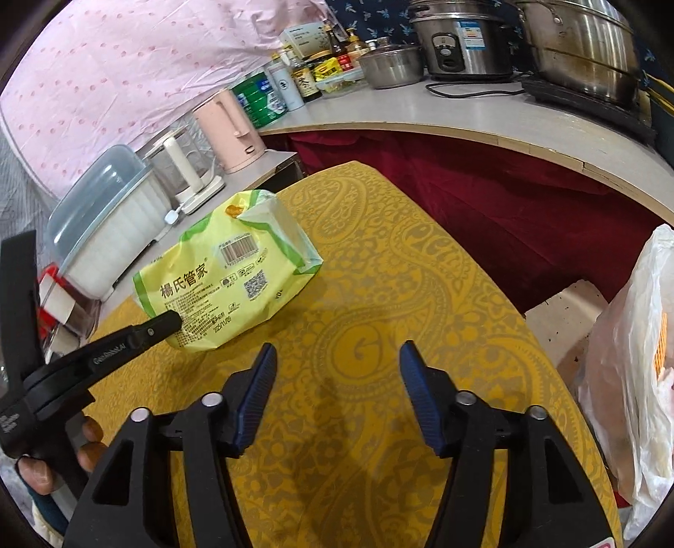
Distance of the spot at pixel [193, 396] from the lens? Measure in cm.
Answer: approx. 19.5 cm
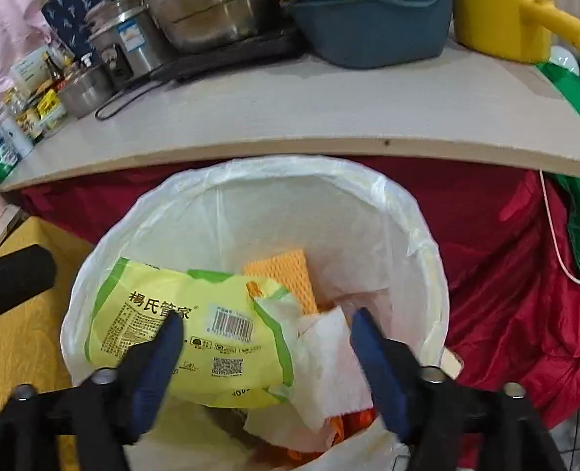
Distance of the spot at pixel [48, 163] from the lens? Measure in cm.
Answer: approx. 49.1 cm
